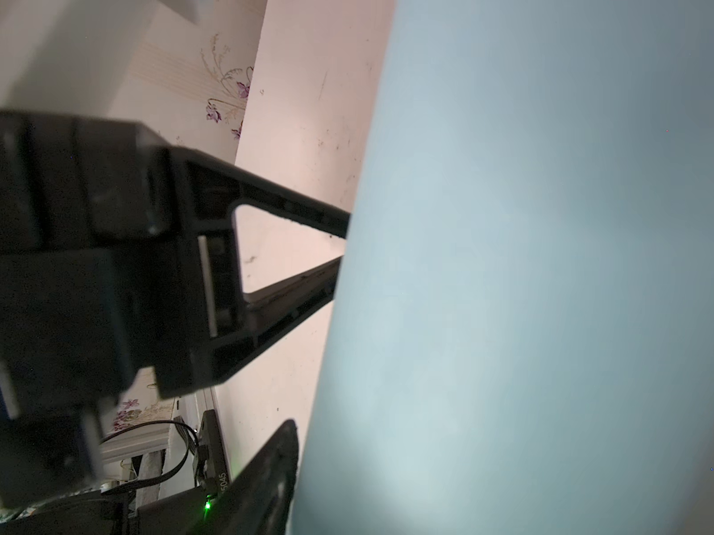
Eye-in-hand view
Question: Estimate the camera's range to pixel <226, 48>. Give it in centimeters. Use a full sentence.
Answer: Looking through the camera, pixel <226, 48> is about 40.8 centimetres away.

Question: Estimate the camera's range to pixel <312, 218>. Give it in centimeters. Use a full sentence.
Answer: Looking through the camera, pixel <312, 218> is about 10.6 centimetres away.

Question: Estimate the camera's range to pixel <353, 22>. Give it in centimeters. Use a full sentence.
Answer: Looking through the camera, pixel <353, 22> is about 17.3 centimetres away.

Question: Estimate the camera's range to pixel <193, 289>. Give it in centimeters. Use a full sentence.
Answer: Looking through the camera, pixel <193, 289> is about 8.1 centimetres away.

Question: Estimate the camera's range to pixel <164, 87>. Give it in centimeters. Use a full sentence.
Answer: Looking through the camera, pixel <164, 87> is about 40.3 centimetres away.

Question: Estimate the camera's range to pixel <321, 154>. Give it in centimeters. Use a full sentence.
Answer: Looking through the camera, pixel <321, 154> is about 19.9 centimetres away.

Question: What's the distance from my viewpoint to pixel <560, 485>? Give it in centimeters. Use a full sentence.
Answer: In camera coordinates, pixel <560, 485> has a depth of 5.7 centimetres.

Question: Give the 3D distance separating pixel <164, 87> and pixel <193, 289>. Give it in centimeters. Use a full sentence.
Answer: From pixel <164, 87> to pixel <193, 289> it is 43.5 centimetres.

